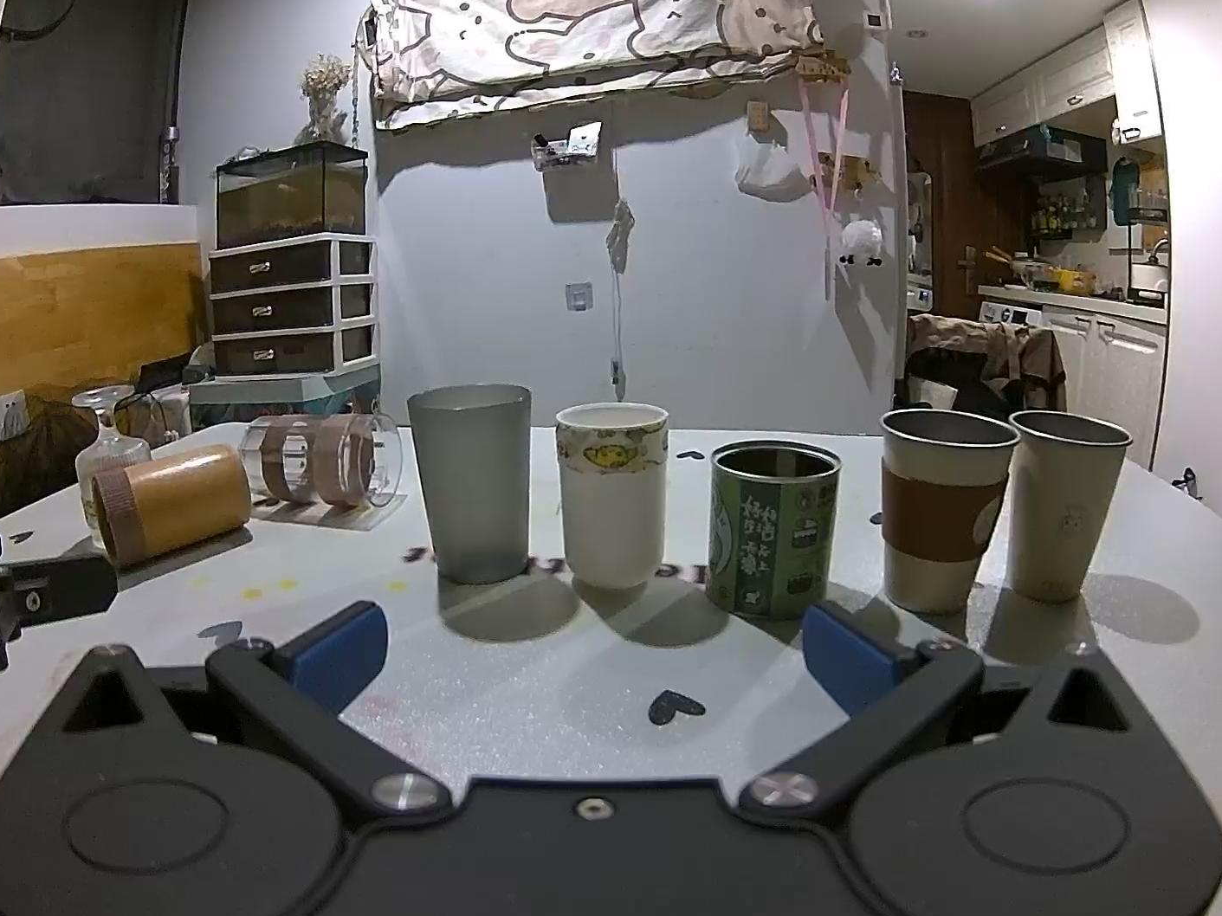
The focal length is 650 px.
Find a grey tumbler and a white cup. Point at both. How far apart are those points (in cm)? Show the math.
Grey tumbler: at (468, 429), depth ≈ 35.4 cm
White cup: at (612, 449), depth ≈ 33.7 cm
Offset across the image ≈ 8.1 cm
Depth offset = 35.4 − 33.7 = 1.7 cm
Total distance = √(offset across the image² + depth offset²) = √(8.1² + 1.7²) = 8.3 cm
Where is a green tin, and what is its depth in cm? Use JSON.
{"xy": [771, 488], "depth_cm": 31.3}
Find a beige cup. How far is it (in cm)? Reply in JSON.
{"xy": [1070, 457], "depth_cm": 28.1}
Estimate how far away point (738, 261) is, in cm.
122.4
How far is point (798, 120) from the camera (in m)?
1.12
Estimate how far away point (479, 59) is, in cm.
115.1
